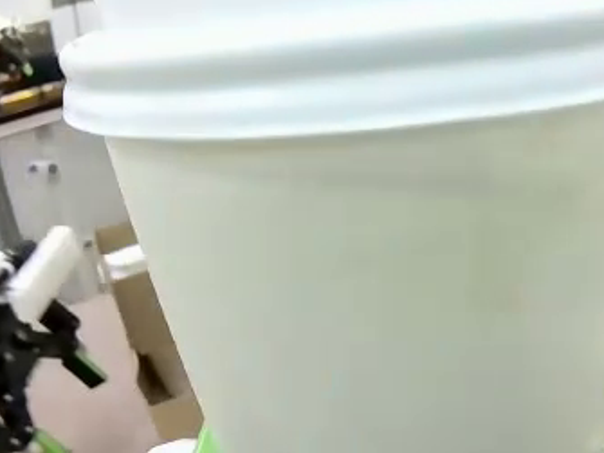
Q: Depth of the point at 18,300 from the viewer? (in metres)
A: 0.40 m
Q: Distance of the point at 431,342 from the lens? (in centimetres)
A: 7 cm
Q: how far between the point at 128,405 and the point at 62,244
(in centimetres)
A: 30 cm
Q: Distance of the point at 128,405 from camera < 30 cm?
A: no
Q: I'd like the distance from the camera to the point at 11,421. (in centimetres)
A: 45 cm
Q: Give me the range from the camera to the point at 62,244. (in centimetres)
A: 44 cm
